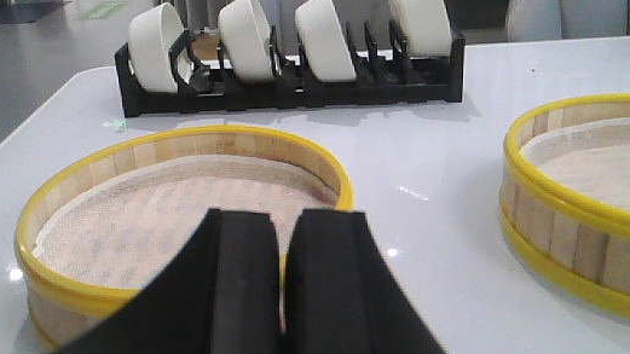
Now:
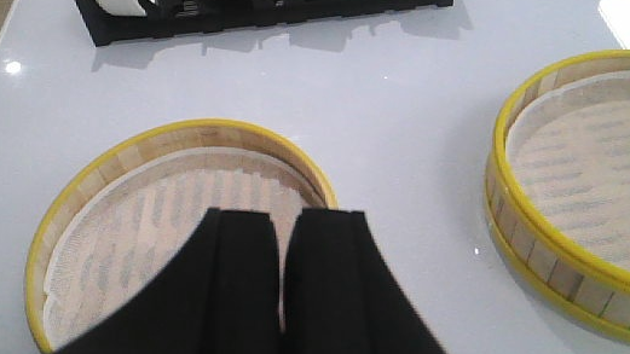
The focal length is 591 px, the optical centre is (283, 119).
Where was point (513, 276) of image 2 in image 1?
[535, 277]
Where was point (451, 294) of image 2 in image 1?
[468, 288]
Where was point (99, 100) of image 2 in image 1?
hidden
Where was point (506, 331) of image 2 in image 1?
[530, 319]
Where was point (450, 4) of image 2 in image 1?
[459, 101]
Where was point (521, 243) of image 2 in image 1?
[540, 229]
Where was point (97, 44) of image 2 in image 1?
[127, 115]
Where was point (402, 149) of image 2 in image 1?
[414, 187]
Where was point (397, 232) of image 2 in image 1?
[409, 243]
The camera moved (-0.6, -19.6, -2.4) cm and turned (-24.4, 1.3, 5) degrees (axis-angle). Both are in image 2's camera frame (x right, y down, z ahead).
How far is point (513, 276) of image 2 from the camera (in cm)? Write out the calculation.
In image 1: (535, 277)
Lens distortion: small
Without the rotation = (535, 277) rotated by (24.4, -1.3, -5) degrees = (517, -1)
Disparity in y = -1 - 276 = -277 px
Pixels from centre = -1 - 119 = -120 px
Depth = (focal length * move down - pixels from centre * move ahead) / disparity = (591 * (-19.6) - (-120) * (-2.4)) / (-277) = (-11583.6 - 288) / (-277) = -11871.6 / (-277) = 42.9 cm
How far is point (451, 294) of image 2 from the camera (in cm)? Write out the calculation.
In image 1: (468, 288)
Lens distortion: small
Without the rotation = (468, 288) rotated by (24.4, -1.3, -5) degrees = (452, 16)
Disparity in y = 16 - 294 = -278 px
Pixels from centre = 16 - 119 = -103 px
Depth = (focal length * move down - pixels from centre * move ahead) / disparity = (591 * (-19.6) - (-103) * (-2.4)) / (-278) = (-11583.6 - 247.2) / (-278) = -11830.8 / (-278) = 42.6 cm
